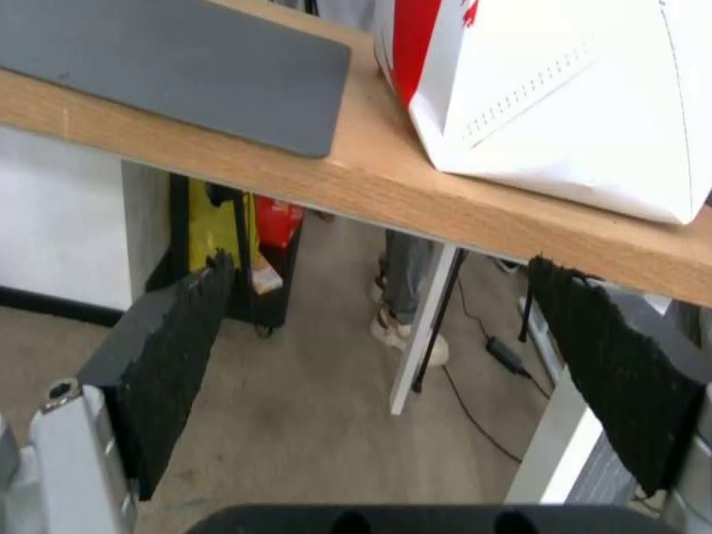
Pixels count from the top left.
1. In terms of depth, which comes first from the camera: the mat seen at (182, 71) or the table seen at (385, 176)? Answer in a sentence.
Pretty sure it's the table.
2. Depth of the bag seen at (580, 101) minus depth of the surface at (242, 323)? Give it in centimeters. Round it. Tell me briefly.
Approximately -97 cm.
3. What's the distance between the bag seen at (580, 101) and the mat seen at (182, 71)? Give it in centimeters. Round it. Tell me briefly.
Roughly 26 cm.
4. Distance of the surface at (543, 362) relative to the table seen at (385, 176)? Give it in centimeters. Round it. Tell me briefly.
About 149 cm.
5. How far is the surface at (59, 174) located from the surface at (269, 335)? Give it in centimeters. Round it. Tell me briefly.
About 64 cm apart.
